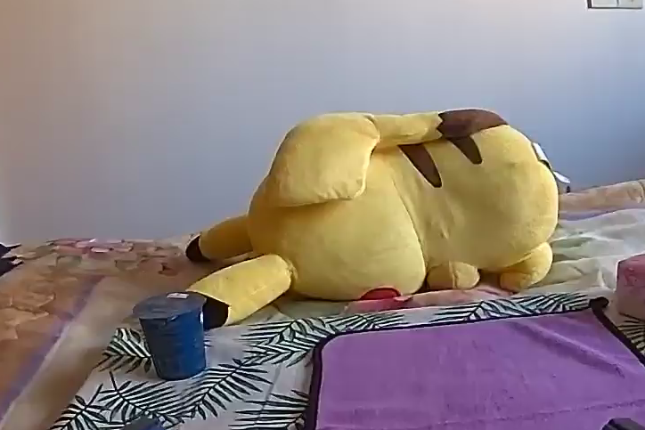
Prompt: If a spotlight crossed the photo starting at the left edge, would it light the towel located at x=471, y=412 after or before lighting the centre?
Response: After.

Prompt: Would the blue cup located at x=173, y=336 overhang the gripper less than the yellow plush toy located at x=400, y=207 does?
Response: Yes.

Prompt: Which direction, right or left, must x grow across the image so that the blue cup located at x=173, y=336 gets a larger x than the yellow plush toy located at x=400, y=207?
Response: Left.

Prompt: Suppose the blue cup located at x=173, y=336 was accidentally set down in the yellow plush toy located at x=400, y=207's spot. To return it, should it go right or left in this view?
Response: Left.

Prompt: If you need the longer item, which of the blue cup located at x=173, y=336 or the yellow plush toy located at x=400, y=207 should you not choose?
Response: The blue cup.

